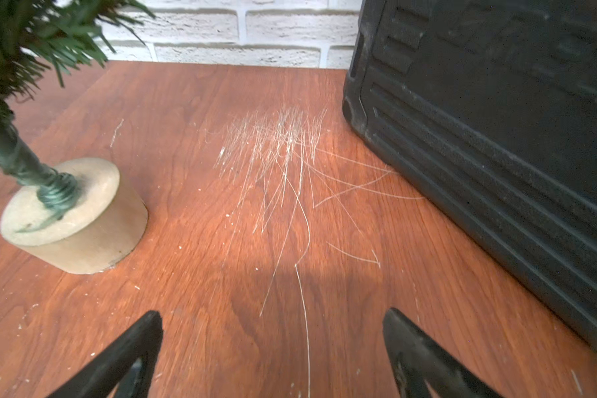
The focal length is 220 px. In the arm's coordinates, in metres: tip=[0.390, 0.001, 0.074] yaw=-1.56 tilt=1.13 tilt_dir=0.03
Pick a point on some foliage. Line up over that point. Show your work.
Foliage: pixel (8, 27)
Going straight down, the gripper lands at: (278, 343)
Offset right in the image ≈ -0.104 m
Offset up in the image ≈ 0.085 m
Image right, in the arm's axes = (cos(yaw), sin(yaw)) = (cos(-1.56), sin(-1.56)) = (0.011, -1.000)
Image up, in the arm's axes = (-sin(yaw), cos(yaw)) = (1.000, 0.011)
Move = offset right × image right + offset up × image up = -0.104 × (0.011, -1.000) + 0.085 × (1.000, 0.011) = (0.084, 0.105) m
Target = tip + move = (0.390, 0.001) + (0.084, 0.105) = (0.474, 0.106) m
Length of the move = √(0.084² + 0.105²) = 0.134 m
Lined up before the move (within 0.02 m)? 0.134 ≥ 0.02, so no
